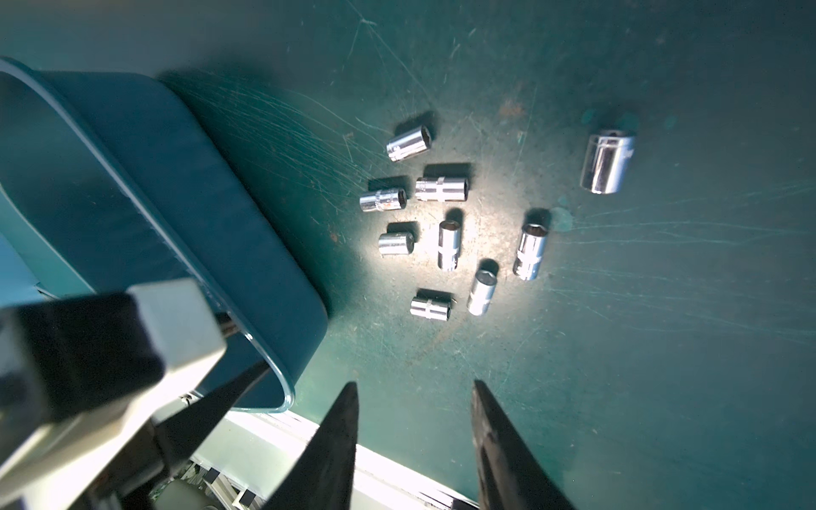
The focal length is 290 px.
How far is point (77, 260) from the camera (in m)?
0.225
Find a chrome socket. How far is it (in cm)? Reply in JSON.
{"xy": [534, 232], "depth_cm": 13.8}
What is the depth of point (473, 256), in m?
0.165
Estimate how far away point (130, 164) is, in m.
0.143
